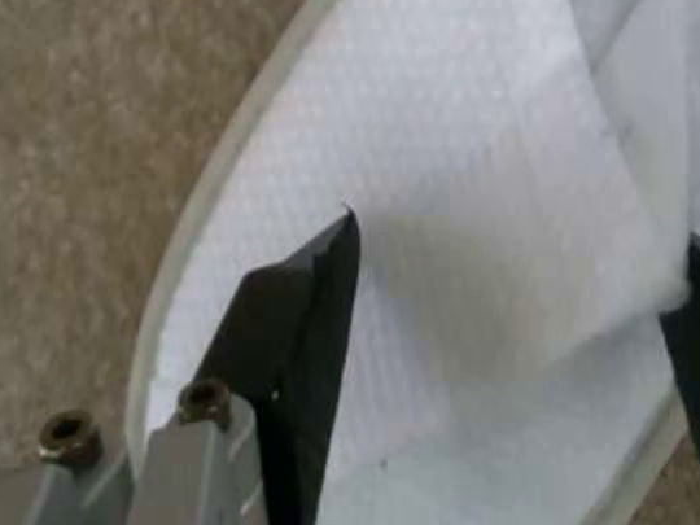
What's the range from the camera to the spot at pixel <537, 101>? I'd say 14.6 cm.
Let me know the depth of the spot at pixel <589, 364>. I'd say 14.7 cm.
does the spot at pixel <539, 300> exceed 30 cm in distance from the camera nope
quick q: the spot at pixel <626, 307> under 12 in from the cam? yep
